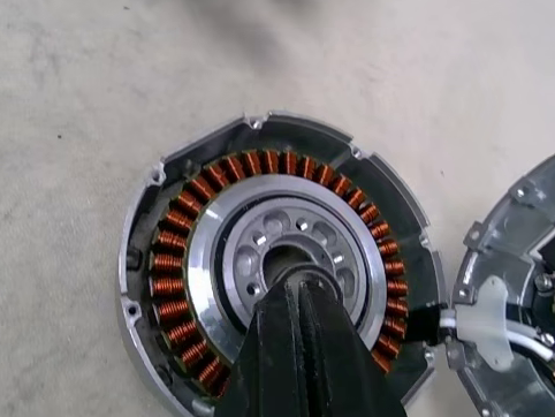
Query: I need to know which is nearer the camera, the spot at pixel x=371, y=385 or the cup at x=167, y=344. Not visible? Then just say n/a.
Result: n/a
Query: Let me know the depth of the housing at x=142, y=288. Answer in cm. Round it. Not visible? Then just say n/a.
Result: About 11 centimetres
Query: The spot at pixel x=313, y=350 closer than the spot at pixel x=266, y=197? Return a boolean.
Result: True
Query: Work out how far the spot at pixel x=183, y=335 is from the camera's viewpoint. Answer in cm. Round it.
Result: About 10 centimetres
